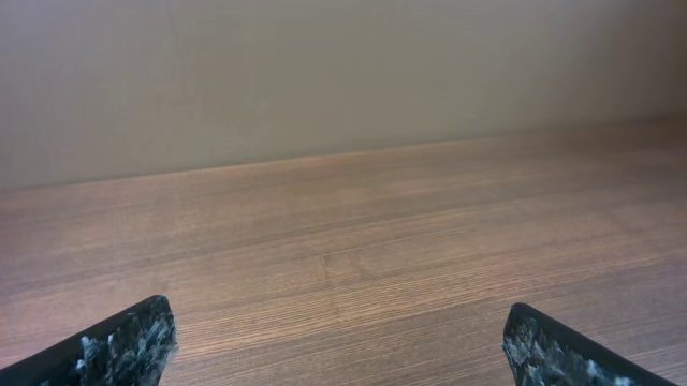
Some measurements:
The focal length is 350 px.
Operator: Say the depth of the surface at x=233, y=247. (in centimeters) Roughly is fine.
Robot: The depth is 40 centimeters.
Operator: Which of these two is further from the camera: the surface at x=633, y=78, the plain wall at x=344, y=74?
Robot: I'd go with the surface at x=633, y=78.
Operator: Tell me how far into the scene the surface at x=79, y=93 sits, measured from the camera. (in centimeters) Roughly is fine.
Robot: Roughly 50 centimeters from the viewpoint.
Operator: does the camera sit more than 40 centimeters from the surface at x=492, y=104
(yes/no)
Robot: yes
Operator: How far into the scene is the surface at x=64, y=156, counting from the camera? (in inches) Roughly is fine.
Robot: Looks like 21 inches.
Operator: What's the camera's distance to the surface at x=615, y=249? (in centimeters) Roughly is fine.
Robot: Roughly 39 centimeters from the viewpoint.
